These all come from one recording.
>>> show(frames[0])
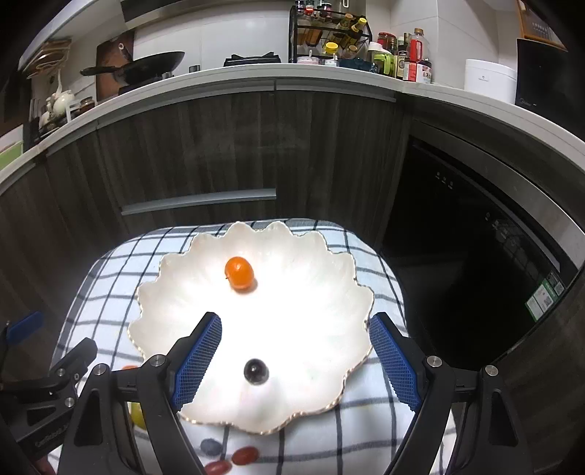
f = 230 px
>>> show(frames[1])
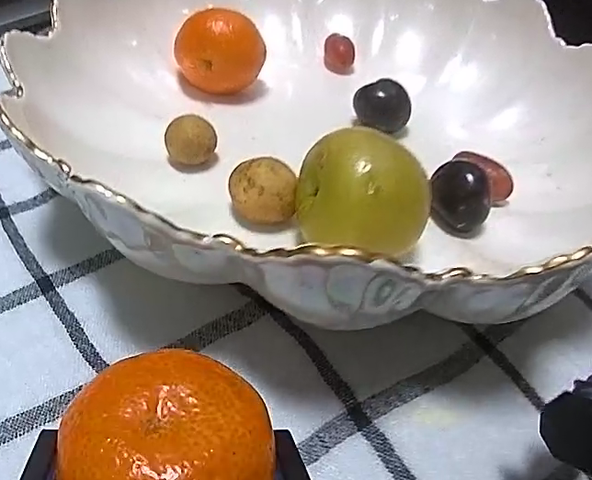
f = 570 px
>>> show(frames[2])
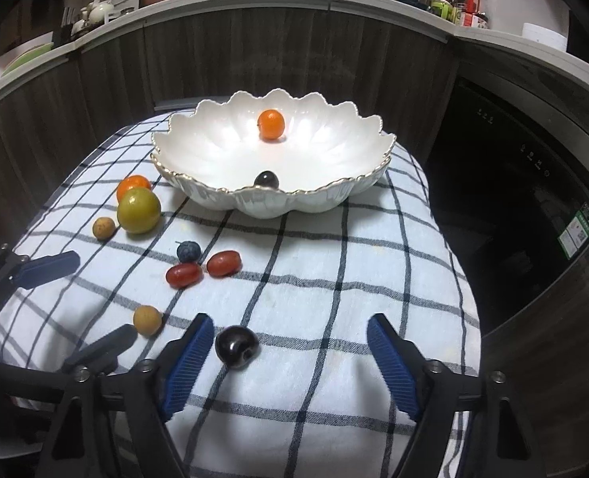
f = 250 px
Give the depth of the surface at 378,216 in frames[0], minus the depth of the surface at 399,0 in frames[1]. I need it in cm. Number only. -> 48.1
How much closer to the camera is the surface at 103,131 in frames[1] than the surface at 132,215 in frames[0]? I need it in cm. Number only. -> 42.5
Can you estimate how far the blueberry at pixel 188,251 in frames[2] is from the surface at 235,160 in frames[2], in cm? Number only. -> 16.2
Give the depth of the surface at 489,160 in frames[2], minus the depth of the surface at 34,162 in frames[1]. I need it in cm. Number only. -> 24.9
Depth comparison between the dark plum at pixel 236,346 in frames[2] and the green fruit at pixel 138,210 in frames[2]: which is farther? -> green fruit
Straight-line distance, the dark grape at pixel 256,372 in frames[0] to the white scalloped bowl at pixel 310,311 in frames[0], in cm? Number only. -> 11.6
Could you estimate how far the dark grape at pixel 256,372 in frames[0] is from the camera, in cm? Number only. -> 21.0
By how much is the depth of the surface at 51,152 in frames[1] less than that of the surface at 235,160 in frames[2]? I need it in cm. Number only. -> 13.4
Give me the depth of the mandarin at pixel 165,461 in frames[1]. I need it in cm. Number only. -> 8.8
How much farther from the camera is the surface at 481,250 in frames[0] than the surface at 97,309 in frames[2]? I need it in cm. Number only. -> 19.8
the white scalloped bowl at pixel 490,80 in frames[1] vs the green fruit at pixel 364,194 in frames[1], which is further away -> white scalloped bowl
